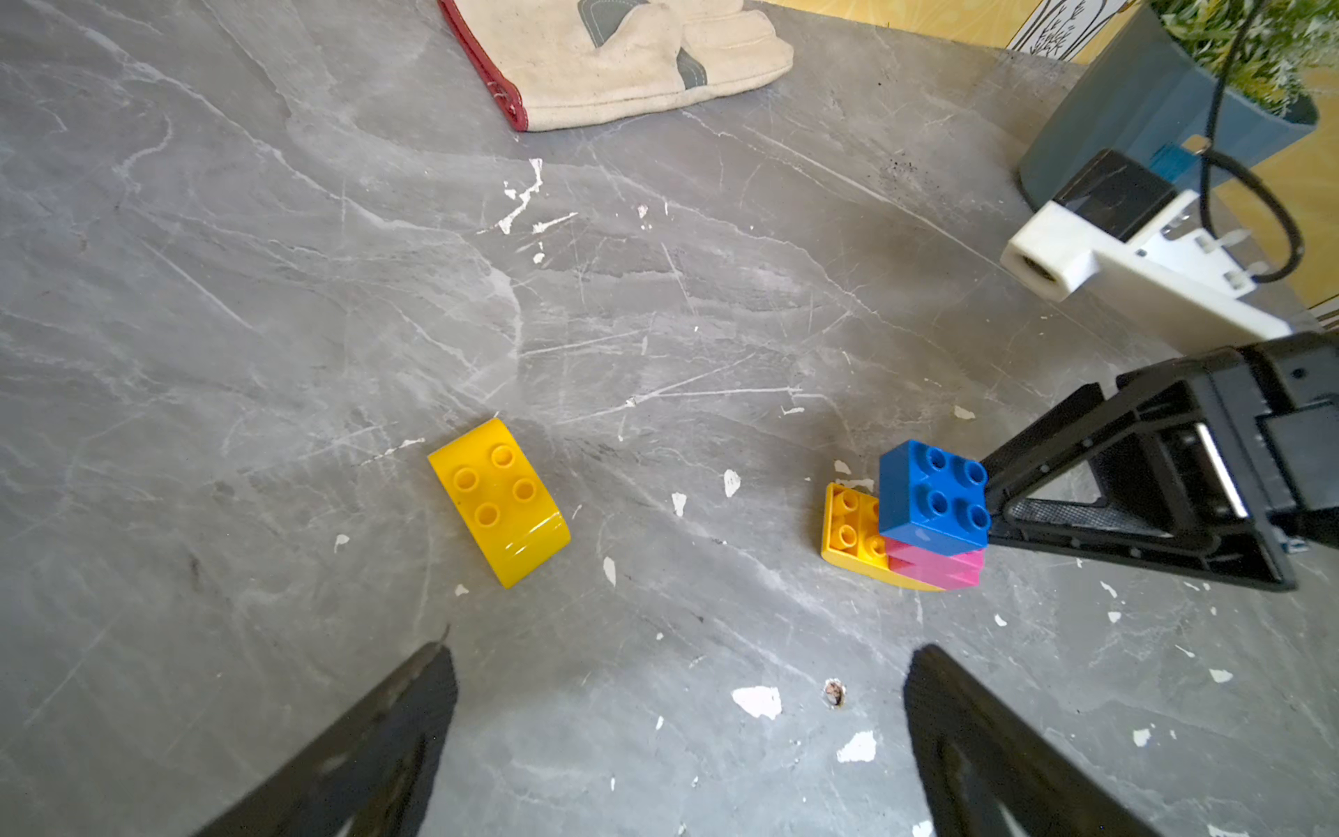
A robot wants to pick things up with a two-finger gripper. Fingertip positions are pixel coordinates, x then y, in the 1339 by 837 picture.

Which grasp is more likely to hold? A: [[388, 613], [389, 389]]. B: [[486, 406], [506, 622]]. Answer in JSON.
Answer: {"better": "B", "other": "misses"}

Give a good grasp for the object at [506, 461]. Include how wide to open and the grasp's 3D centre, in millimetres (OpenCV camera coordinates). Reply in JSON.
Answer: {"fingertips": [[441, 543], [557, 467]], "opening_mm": 54, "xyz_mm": [-73, 39, 201]}

